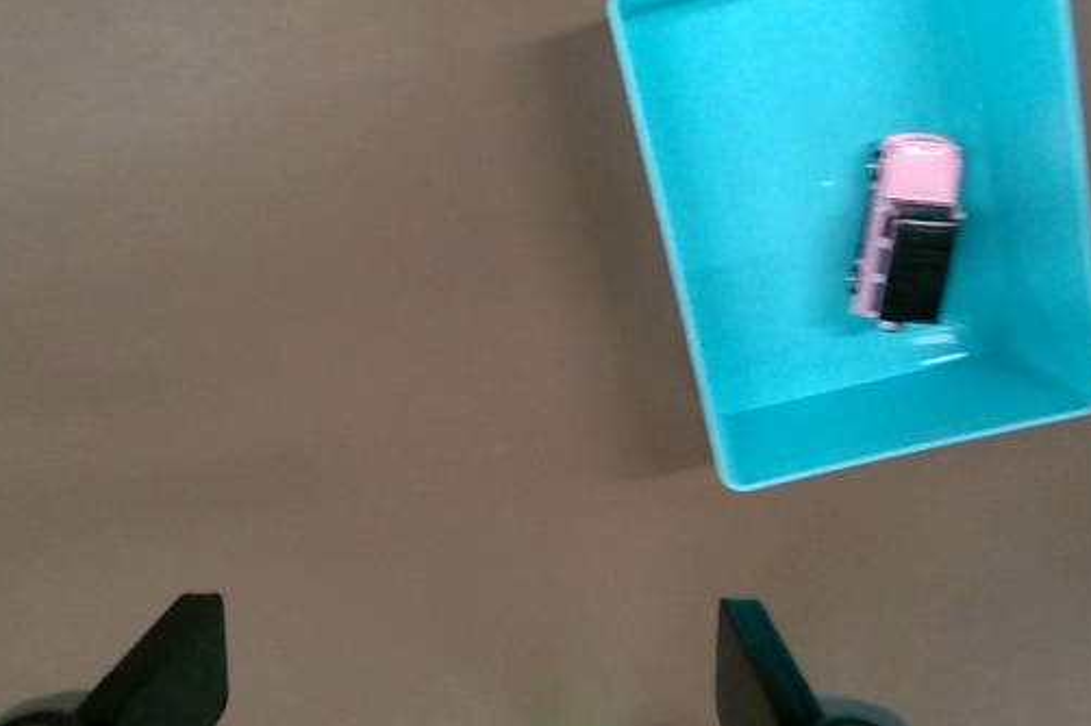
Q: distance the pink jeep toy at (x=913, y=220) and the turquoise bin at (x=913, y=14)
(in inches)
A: 5.4
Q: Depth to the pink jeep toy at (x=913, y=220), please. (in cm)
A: 53.9
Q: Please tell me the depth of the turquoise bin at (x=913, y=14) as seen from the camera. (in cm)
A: 54.9
